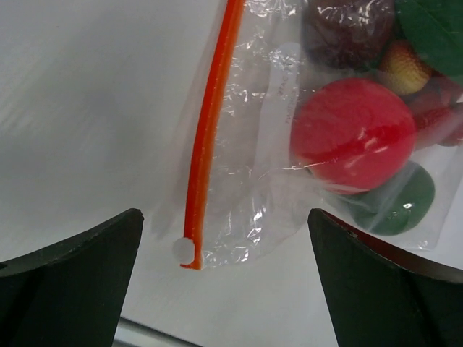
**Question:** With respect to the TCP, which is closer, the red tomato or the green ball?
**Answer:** the red tomato

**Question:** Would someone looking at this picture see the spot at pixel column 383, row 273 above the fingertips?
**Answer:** no

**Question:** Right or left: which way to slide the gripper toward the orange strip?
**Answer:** left

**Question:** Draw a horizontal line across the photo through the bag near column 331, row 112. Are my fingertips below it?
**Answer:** yes

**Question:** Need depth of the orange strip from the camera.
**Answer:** about 18.5 cm

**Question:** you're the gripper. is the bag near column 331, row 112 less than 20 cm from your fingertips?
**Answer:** yes

